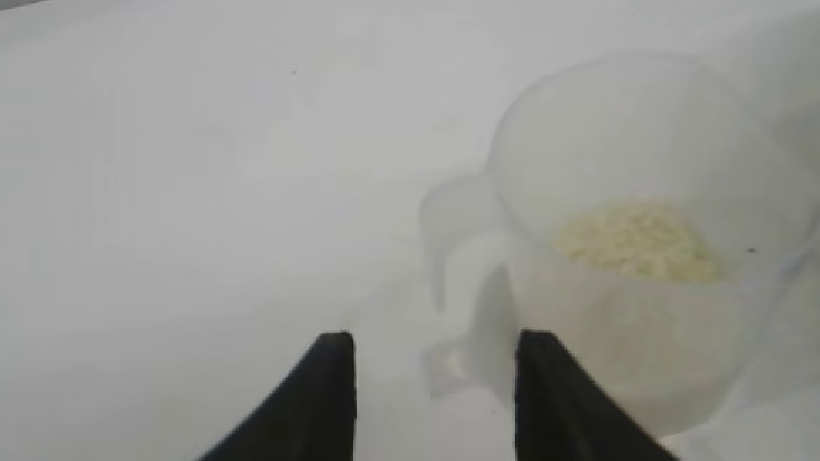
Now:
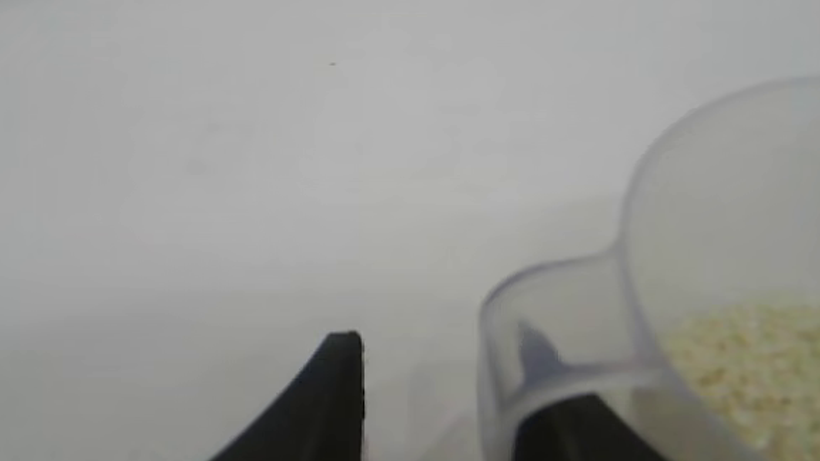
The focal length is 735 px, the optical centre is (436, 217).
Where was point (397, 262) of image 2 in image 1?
[361, 216]
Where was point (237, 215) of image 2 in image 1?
[230, 196]
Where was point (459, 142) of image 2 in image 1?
[398, 121]
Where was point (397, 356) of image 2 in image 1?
[370, 281]
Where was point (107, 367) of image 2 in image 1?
[151, 318]
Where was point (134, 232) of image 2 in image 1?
[150, 219]
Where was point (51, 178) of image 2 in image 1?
[72, 185]
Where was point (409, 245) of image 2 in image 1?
[369, 202]
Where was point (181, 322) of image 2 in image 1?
[202, 279]
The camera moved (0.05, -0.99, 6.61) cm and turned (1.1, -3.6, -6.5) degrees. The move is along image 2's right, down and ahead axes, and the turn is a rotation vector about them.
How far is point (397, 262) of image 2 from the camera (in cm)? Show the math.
Match in image 1: (361, 216)
Lens distortion: small
Without the rotation = (361, 216) rotated by (-1.1, 3.6, 6.5) degrees = (407, 224)
Parallax in y = 224 − 262 = -38 px
Pixels from centre = 224 − 217 = 7 px
Depth = (focal length × move down − pixels from centre × move ahead) ÷ parallax = (735 × (-0.99) − 7 × 6.61) ÷ (-38) = (-727.65 − 46.27) ÷ (-38) = -773.92 ÷ (-38) = 20.4 cm
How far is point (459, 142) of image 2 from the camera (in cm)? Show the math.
Match in image 1: (398, 121)
Lens distortion: small
Without the rotation = (398, 121) rotated by (-1.1, 3.6, 6.5) degrees = (454, 134)
Parallax in y = 134 − 142 = -8 px, too small to triangulate
Depth by eye ≈ 23.8 cm
